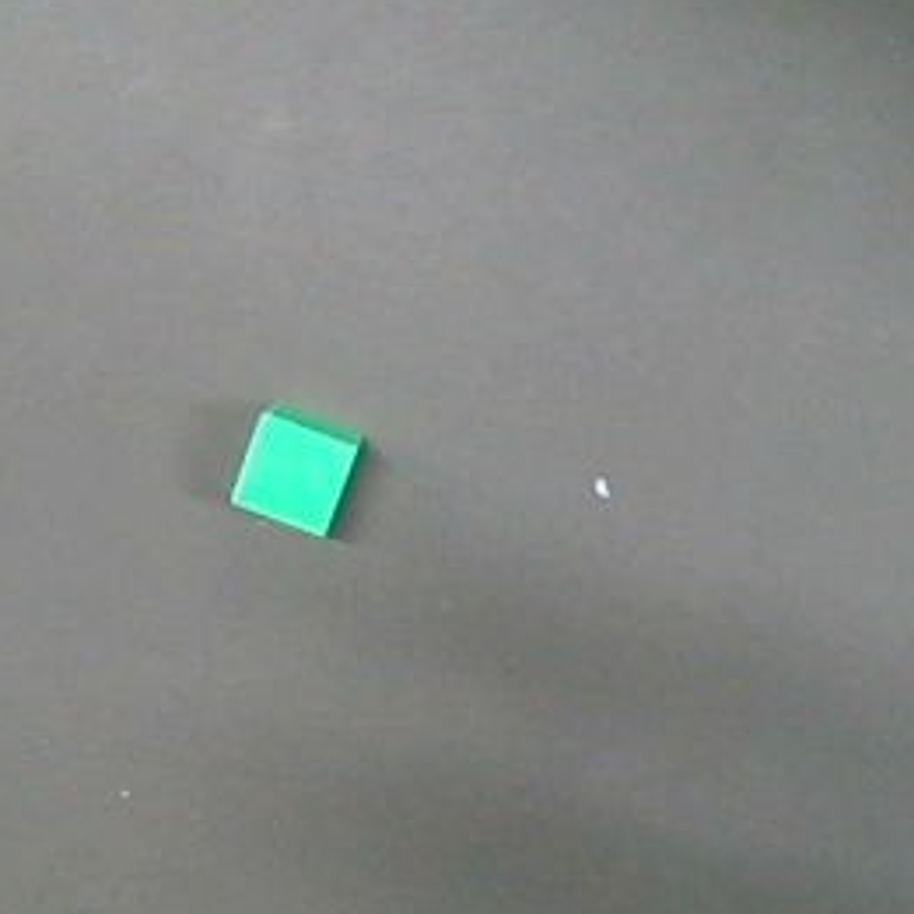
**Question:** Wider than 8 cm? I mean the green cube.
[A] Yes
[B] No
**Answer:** [B]

